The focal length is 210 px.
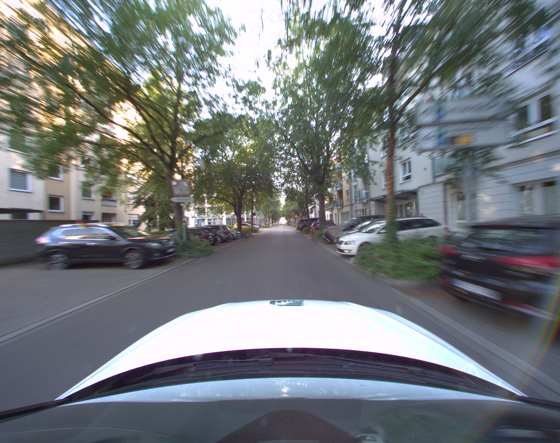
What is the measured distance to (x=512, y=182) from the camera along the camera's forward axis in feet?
27.2

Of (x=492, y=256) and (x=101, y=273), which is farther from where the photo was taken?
(x=101, y=273)

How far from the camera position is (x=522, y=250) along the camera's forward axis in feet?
8.82

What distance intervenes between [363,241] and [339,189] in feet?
83.9

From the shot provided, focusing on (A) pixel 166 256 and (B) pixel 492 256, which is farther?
(A) pixel 166 256

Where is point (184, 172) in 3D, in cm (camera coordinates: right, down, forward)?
(-625, -295, 1322)

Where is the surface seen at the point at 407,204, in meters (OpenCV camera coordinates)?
(12.10, -1.48, 20.52)

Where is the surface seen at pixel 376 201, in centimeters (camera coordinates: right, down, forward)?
(898, -178, 2044)

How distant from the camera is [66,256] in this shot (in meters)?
7.66

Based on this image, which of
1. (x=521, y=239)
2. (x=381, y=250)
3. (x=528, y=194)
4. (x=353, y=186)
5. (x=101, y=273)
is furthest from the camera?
(x=353, y=186)

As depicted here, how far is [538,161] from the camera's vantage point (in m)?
7.40

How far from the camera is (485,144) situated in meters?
4.55

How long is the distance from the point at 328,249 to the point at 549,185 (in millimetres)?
8444

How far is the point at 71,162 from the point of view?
9.48 meters

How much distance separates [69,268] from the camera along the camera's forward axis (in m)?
7.80

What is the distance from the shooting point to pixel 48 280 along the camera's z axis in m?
6.25

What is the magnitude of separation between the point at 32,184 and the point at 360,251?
24.1 meters

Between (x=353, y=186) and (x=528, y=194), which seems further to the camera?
(x=353, y=186)

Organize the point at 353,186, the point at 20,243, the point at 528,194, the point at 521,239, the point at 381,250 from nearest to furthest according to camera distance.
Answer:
1. the point at 521,239
2. the point at 381,250
3. the point at 528,194
4. the point at 20,243
5. the point at 353,186

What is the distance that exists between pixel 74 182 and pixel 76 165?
14.2 metres

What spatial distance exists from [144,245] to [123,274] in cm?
111

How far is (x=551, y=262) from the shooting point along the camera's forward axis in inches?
94.6

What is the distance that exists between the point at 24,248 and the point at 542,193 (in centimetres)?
2035
